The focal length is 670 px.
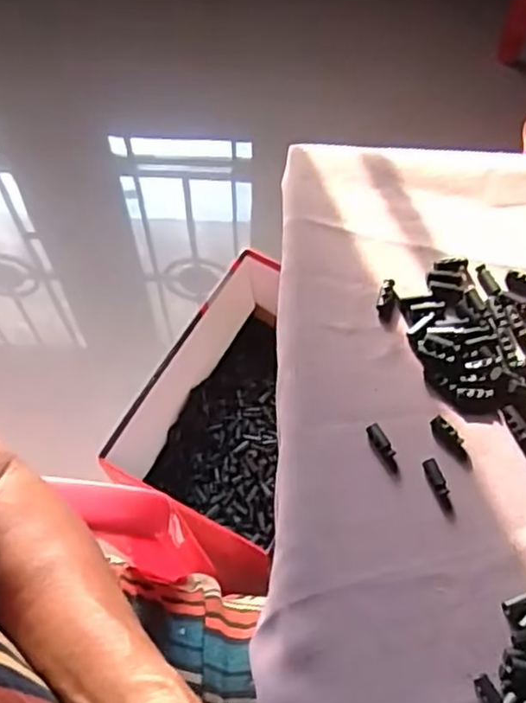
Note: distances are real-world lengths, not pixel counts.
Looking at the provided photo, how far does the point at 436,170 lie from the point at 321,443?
0.239 metres

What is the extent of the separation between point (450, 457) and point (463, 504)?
0.031m

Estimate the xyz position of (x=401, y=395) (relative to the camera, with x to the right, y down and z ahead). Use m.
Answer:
(0.092, 0.030, 0.440)

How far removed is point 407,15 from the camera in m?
1.801

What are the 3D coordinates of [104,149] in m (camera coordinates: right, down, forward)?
(-0.507, -0.644, 2.327)

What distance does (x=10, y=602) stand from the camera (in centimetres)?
31.8

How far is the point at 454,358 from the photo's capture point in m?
0.439

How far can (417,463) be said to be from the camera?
417 millimetres

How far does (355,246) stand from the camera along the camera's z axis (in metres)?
0.501

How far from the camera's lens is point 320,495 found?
0.411 m

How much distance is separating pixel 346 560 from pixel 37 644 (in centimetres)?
17.7

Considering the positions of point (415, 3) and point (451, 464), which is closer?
point (451, 464)

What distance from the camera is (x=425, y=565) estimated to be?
0.387 meters

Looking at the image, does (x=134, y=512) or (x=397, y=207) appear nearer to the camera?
(x=134, y=512)

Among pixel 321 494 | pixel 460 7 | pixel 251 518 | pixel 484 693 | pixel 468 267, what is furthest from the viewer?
pixel 460 7

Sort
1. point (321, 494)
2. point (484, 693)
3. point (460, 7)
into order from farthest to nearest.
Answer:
point (460, 7), point (321, 494), point (484, 693)

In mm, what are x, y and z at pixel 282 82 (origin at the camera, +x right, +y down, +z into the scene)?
(61, -741, 1991)

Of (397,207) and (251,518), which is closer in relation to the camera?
(397,207)

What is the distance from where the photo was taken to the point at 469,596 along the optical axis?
0.376 metres

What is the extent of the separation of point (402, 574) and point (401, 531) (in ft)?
0.087

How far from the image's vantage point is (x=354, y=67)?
191.2 cm

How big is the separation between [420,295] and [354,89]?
5.377ft

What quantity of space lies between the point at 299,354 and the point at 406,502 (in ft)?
0.407
